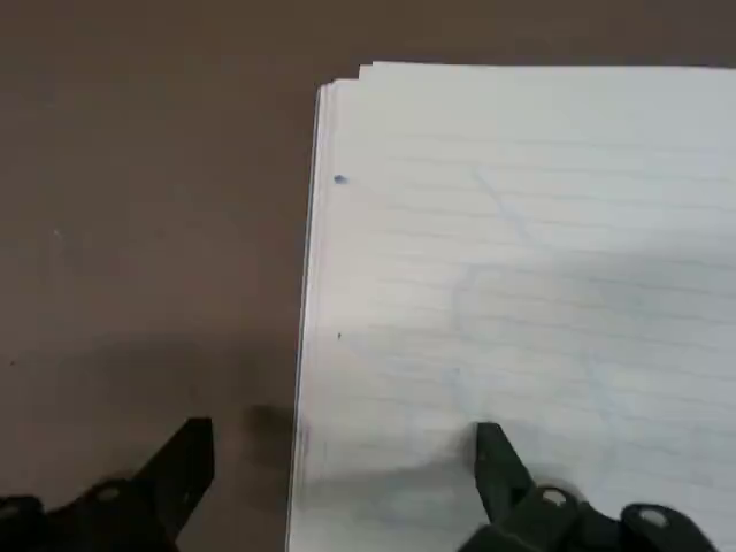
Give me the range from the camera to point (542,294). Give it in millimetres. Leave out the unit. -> 141
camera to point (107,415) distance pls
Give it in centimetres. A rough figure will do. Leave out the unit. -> 17
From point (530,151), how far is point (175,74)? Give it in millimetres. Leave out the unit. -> 129
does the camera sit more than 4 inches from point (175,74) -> yes
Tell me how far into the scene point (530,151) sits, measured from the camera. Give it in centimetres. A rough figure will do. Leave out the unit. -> 14
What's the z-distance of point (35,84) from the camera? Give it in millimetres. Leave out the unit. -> 171
